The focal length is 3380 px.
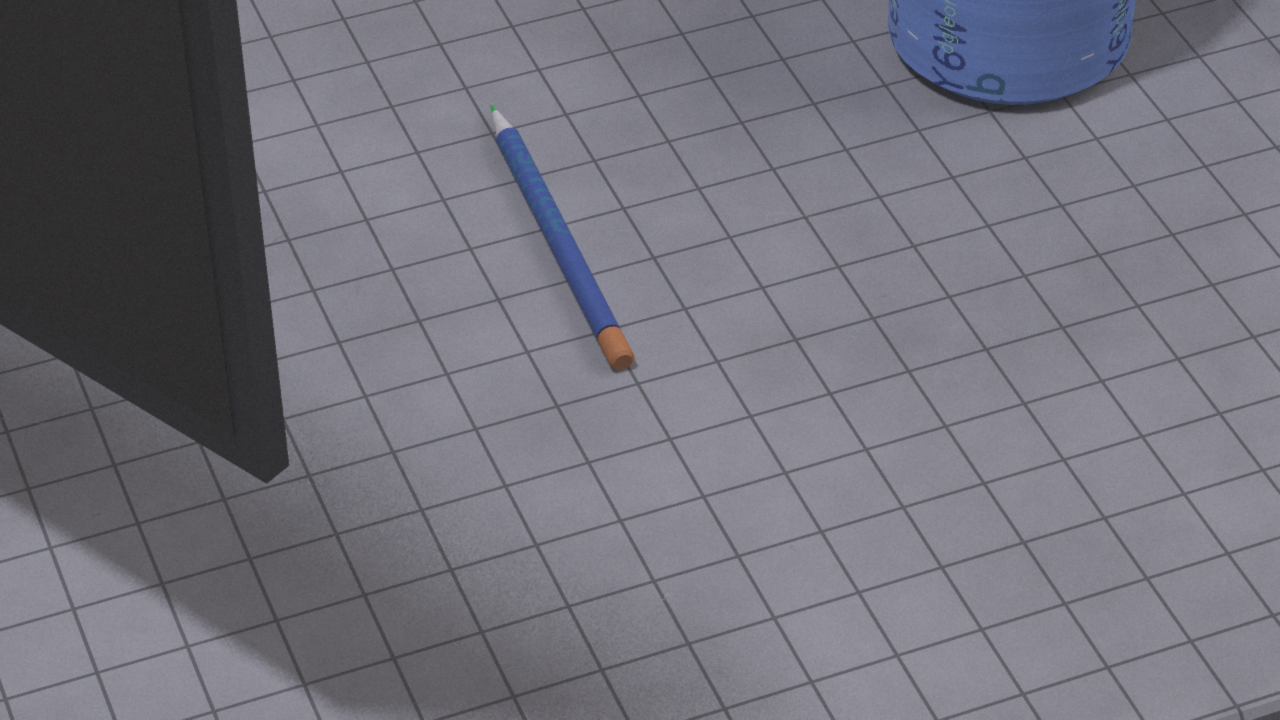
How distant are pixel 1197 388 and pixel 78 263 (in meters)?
0.32

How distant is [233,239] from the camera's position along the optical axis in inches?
29.94

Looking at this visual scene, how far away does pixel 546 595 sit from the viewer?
0.89m

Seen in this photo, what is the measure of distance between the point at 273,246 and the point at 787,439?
17.1cm

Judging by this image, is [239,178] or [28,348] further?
[28,348]

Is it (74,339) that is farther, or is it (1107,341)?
(1107,341)

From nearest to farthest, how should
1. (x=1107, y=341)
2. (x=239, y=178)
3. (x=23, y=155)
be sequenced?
(x=239, y=178) → (x=23, y=155) → (x=1107, y=341)

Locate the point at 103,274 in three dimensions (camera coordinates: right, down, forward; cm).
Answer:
(-12.8, -2.0, 80.6)

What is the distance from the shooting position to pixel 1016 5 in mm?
1010

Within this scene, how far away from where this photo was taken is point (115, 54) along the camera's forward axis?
0.75 m

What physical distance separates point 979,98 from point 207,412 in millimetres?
322

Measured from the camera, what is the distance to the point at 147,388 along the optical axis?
0.82m

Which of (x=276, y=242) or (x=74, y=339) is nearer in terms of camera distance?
(x=74, y=339)

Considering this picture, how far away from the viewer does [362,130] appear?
40.84 inches

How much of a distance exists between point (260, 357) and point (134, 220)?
0.141 ft

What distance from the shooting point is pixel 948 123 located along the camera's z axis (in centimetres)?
103.7

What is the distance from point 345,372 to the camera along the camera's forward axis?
3.141 feet

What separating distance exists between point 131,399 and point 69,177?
0.07 meters

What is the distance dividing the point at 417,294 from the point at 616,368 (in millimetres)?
68

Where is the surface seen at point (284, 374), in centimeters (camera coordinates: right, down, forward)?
(-10.1, 0.4, 95.7)

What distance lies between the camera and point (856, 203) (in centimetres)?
100.9

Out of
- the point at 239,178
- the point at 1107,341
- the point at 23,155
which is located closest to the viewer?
the point at 239,178

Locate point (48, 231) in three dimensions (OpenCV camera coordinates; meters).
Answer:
(-0.142, -0.031, 0.812)
